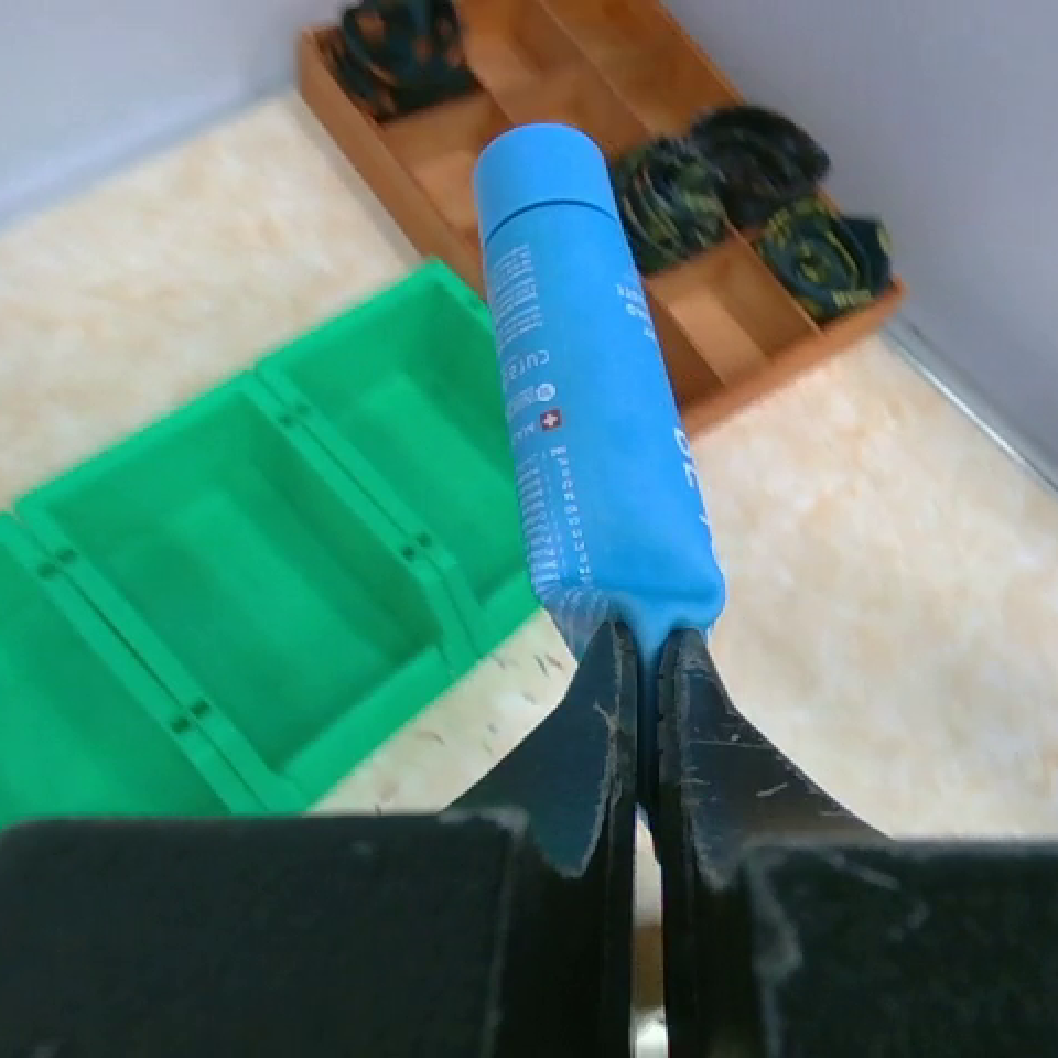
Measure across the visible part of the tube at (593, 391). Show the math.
Real size ≈ 3.1 cm
Edge pixels: (506, 413), (666, 373)
Size in pixels = √((666 - 506)² + (413 - 373)²) = 165 px
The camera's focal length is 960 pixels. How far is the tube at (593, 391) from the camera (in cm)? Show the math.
Distance = focal length × real size / size in pixels = 960 × 3.1 / 165 = 18.0 cm
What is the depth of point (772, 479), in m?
0.622
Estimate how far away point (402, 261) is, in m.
0.606
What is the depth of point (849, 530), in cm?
62.4
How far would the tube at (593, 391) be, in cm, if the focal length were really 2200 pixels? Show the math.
Distance = focal length × real size / size in pixels = 2200 × 3.1 / 165 = 41.3 cm
